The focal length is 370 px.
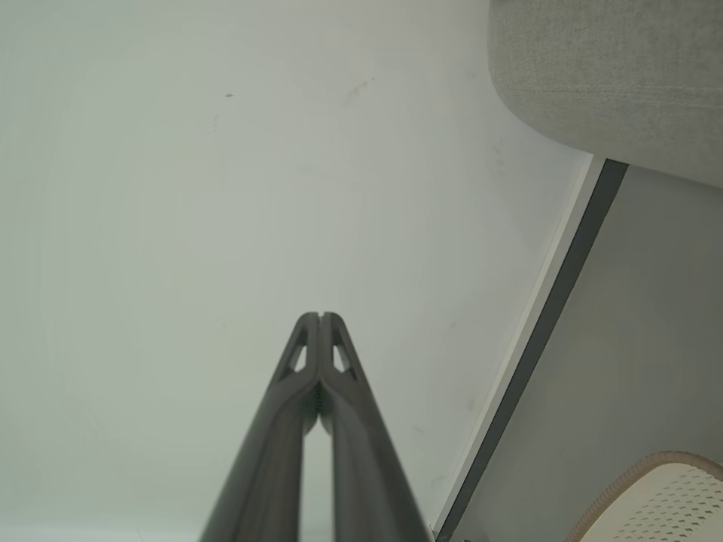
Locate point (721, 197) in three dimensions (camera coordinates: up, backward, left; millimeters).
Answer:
(89, -469, -434)

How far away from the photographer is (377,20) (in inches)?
18.50

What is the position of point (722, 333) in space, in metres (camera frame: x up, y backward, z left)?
(-0.073, -0.446, -0.424)

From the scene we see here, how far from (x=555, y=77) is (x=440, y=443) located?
72.4 centimetres

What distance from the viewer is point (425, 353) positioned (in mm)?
683

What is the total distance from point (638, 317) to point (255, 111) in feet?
2.02

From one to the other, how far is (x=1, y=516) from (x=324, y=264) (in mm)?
1031

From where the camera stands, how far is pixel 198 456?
724 millimetres

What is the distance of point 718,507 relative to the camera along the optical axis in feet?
1.18

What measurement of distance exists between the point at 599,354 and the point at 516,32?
0.52 meters

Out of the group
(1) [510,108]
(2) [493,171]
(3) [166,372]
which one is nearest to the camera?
(1) [510,108]

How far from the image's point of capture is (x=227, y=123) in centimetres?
48.8

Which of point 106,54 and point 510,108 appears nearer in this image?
point 510,108

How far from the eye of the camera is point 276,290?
59.5 cm

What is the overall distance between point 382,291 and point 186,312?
1.089 feet

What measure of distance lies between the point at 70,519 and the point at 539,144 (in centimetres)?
126.0

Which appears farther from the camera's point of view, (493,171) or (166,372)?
(166,372)

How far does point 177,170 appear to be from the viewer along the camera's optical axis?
0.50m

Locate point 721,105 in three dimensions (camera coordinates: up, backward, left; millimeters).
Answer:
(74, -174, -160)

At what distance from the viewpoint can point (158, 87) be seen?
1.507 ft

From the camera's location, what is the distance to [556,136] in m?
0.36

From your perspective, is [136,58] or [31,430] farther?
[31,430]

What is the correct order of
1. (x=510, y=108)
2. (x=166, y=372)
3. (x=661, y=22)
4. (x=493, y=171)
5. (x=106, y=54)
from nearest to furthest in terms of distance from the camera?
(x=661, y=22) → (x=510, y=108) → (x=106, y=54) → (x=493, y=171) → (x=166, y=372)
